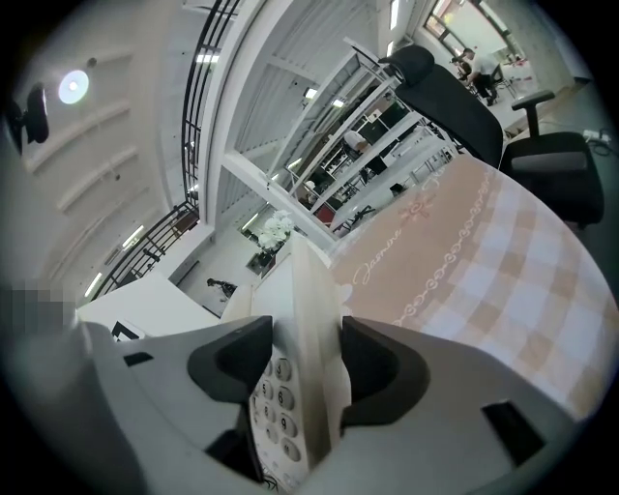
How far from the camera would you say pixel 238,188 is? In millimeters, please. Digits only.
3741
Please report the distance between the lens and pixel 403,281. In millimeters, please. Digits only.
223
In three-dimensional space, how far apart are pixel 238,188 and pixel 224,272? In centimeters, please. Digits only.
264.9
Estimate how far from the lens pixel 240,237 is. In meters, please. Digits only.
4.894
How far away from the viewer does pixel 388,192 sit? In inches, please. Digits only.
95.3
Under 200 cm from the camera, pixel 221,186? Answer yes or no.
no
